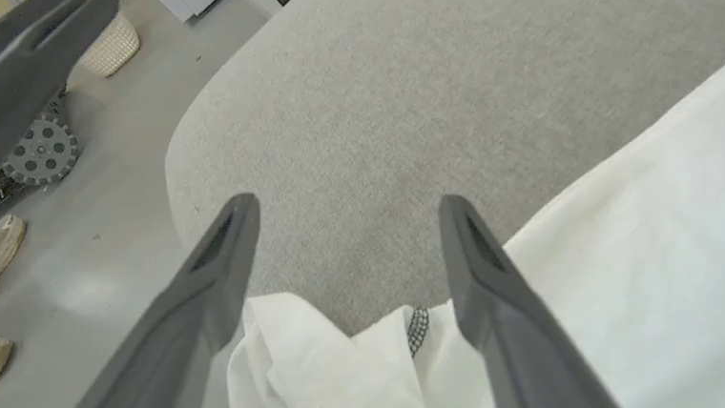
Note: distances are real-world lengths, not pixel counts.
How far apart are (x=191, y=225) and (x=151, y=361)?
260 mm

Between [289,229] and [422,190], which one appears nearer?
[422,190]

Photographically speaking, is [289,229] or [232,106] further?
[232,106]

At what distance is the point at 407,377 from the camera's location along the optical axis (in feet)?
0.638

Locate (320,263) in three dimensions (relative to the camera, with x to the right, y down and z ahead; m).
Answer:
(-0.022, 0.030, 0.246)

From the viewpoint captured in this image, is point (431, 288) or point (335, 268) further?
point (335, 268)

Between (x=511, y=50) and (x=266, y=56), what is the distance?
203mm

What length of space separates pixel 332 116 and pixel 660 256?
0.186 m

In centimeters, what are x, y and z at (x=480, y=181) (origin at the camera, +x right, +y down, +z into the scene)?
(5.3, -1.0, 21.6)

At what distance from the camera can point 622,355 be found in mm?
161

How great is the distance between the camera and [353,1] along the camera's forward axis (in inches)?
13.57

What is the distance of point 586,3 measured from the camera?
0.772ft

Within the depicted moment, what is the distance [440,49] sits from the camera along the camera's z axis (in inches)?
10.55

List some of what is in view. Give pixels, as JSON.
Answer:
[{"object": "small basket", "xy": [113, 45]}]

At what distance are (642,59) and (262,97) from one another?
0.790 ft

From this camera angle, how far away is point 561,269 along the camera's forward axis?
0.182 meters

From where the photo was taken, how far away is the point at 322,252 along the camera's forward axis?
0.249 metres

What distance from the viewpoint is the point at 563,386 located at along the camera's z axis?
6.9 cm
